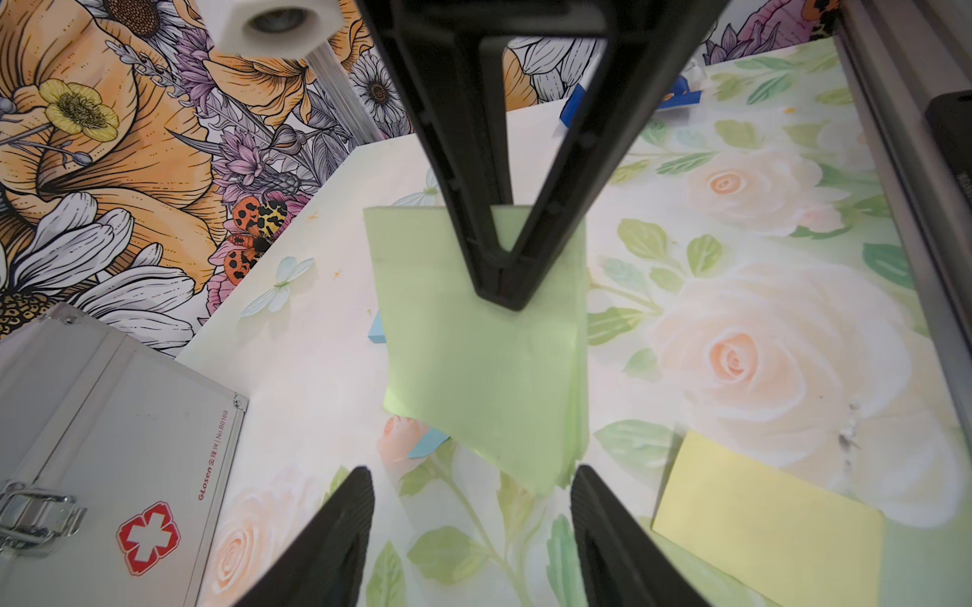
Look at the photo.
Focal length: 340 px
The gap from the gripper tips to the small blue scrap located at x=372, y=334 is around twenty-six centimetres.
